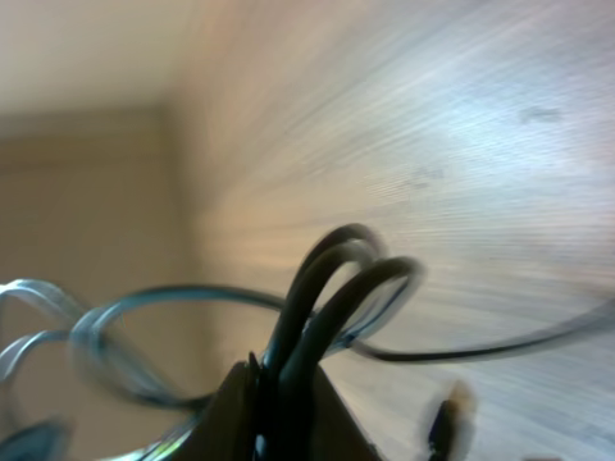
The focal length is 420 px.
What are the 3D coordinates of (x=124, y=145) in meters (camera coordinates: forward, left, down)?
(0.934, 0.423, -0.197)

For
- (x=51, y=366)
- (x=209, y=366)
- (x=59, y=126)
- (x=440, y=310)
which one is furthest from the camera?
(x=209, y=366)

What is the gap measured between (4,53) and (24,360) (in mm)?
575

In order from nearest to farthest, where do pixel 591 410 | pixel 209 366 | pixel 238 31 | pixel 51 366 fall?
pixel 591 410 → pixel 238 31 → pixel 51 366 → pixel 209 366

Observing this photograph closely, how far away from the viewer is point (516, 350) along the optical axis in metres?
0.250

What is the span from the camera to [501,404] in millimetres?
267

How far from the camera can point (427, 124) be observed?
277 mm

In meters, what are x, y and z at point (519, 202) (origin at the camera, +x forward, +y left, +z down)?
(0.231, -0.114, -0.015)

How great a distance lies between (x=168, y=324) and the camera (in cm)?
96.4

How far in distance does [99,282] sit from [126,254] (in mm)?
84

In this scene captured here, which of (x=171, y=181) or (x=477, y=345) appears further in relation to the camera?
(x=171, y=181)

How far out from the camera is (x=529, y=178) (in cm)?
22.3

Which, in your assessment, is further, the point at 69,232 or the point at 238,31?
the point at 69,232

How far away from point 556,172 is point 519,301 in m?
0.076

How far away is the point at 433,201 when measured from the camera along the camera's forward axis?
0.935 feet

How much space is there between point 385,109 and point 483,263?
0.426 feet

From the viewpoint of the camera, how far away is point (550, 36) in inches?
7.92

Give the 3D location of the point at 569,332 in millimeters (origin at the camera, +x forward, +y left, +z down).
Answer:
(221, -134, 52)

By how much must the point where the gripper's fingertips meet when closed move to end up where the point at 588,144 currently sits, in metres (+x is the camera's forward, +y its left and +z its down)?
(0.102, -0.134, -0.074)

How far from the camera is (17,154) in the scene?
84.1 centimetres

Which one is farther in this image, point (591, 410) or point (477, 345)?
point (477, 345)

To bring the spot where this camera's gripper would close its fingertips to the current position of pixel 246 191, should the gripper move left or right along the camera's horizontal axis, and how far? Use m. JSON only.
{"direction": "left", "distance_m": 0.081}

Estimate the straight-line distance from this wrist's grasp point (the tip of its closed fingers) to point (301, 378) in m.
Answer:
0.013

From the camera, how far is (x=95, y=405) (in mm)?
854

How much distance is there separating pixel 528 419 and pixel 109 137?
3.096 ft

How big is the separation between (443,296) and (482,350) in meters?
0.041

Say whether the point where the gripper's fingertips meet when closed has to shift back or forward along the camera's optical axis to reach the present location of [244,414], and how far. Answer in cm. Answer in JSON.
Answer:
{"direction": "back", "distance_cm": 2.7}
